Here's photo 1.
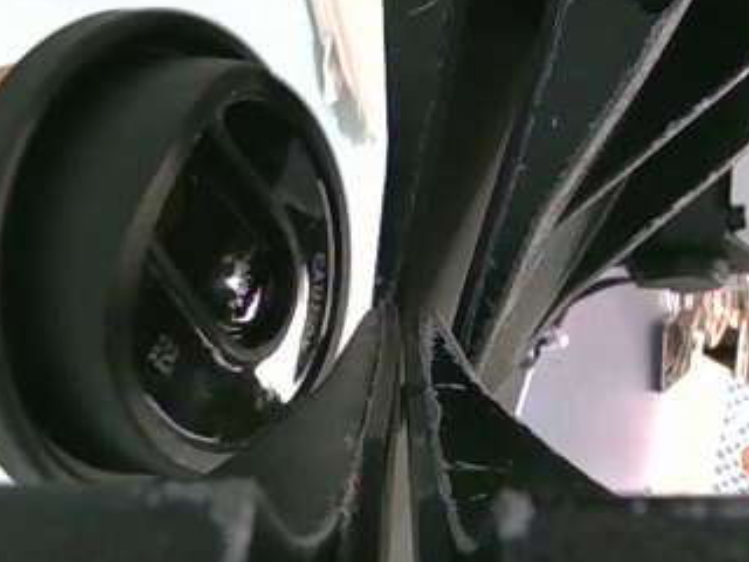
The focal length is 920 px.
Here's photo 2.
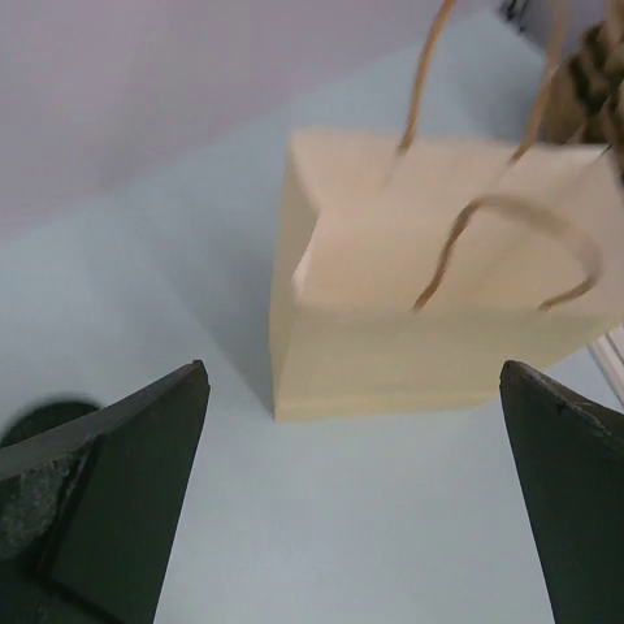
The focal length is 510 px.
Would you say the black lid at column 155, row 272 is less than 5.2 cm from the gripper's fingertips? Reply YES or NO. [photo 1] YES
